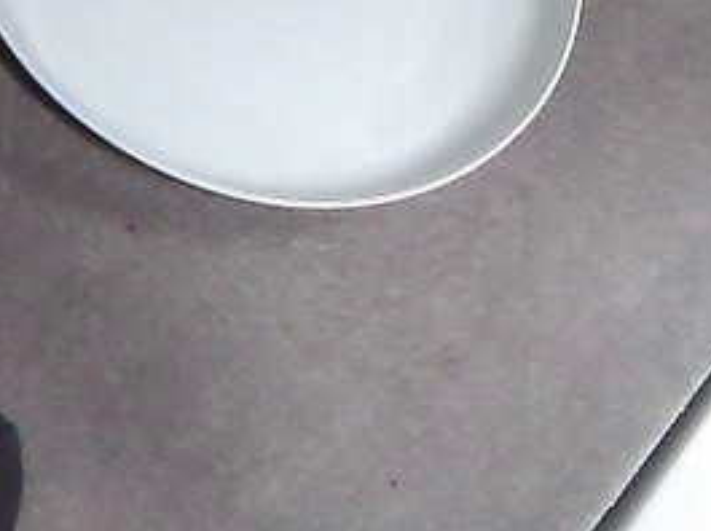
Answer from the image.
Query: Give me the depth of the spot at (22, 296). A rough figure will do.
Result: 32cm
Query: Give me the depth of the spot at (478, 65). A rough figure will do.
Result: 37cm
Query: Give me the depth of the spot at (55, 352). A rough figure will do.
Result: 32cm
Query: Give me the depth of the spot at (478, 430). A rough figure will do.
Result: 34cm
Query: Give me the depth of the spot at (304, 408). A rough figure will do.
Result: 33cm
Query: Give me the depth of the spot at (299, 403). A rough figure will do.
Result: 33cm
